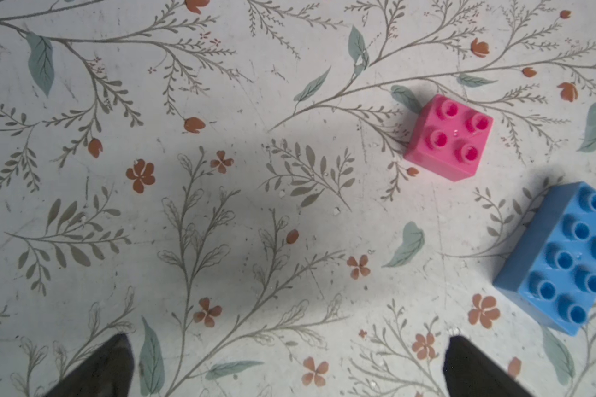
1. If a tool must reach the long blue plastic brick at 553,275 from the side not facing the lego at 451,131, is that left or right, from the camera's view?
right
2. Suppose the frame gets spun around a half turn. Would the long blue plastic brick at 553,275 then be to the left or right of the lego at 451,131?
left
